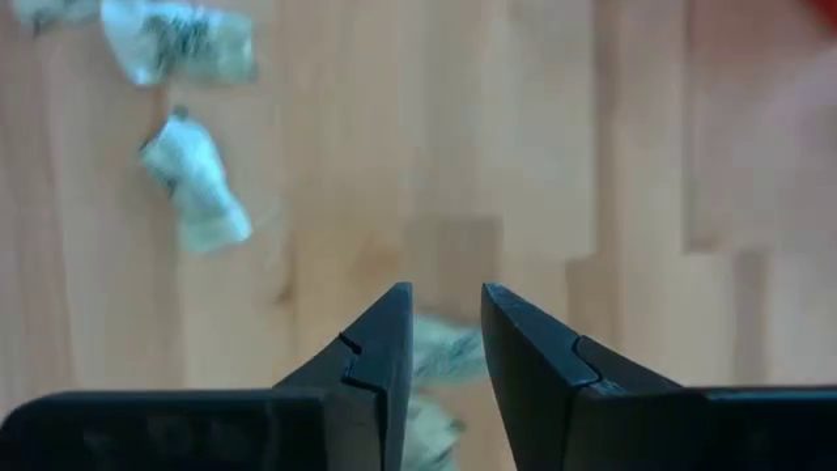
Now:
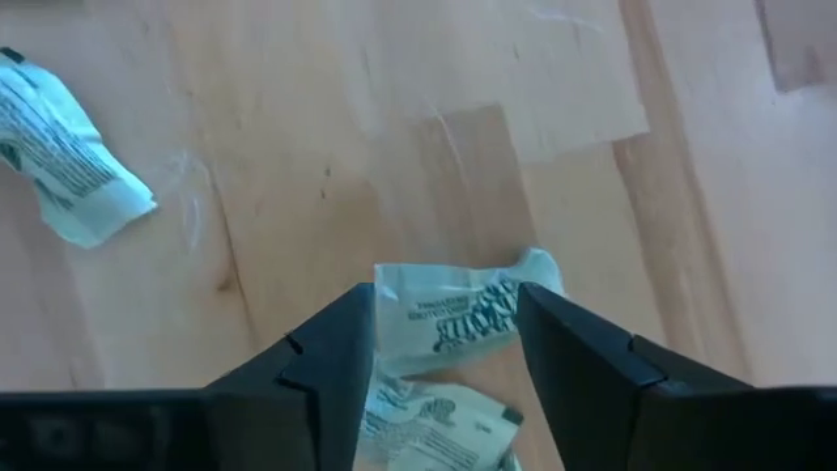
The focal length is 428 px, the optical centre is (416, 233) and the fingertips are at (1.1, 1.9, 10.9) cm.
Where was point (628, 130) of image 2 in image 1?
[580, 250]
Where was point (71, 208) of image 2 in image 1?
[195, 227]
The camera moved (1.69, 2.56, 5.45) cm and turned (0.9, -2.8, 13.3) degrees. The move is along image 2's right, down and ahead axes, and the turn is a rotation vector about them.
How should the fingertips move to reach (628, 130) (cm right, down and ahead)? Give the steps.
Same point in image 1: (580, 250)
Lens distortion: small
Corrected for the turn = (580, 250) rotated by (-0.9, 2.8, -13.3) degrees = (605, 216)
Shift in y = 216 - 130 = 86 px
Pixels from centre = 216 - 233 = -17 px
Depth = (focal length * move down - pixels from centre * move ahead) / shift = (428 * 2.56 - (-17) * 5.45) / 86 = (1095.68 - (-92.65)) / 86 = 1188.33 / 86 = 13.8 cm
Right of the camera = (x - centre x) * depth / focal length = (628 - 416) * 13.8 / 428 = 6.8 cm
Down from the camera = (y - centre y) * depth / focal length = (130 - 233) * 13.8 / 428 = -3.3 cm
Offset = (right, down, depth) - fingertips = (6.8, -3.3, 13.8) - (1.1, 1.9, 10.9) = (5.7, -5.2, 2.9) cm
Would closing now pinch that exact spot? no
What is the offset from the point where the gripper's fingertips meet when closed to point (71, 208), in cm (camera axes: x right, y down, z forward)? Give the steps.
Same point in image 1: (195, 227)
Lens distortion: small
Corrected for the turn = (195, 227) rotated by (-0.9, 2.8, -13.3) degrees = (226, 281)
Shift in x = 226 - 71 = 155 px
Pixels from centre = 226 - 416 = -190 px
Depth = (focal length * move right - pixels from centre * move ahead) / shift = (428 * 1.69 - (-190) * 5.45) / 155 = (723.32 - (-1035.5)) / 155 = 1758.82 / 155 = 11.3 cm
Right of the camera ≈ -9.3 cm
Down from the camera ≈ -0.7 cm
Offset = (right, down, depth) - fingertips = (-9.3, -0.7, 11.3) - (1.1, 1.9, 10.9) = (-10.4, -2.6, 0.4) cm
Would closing now pinch that exact spot? no
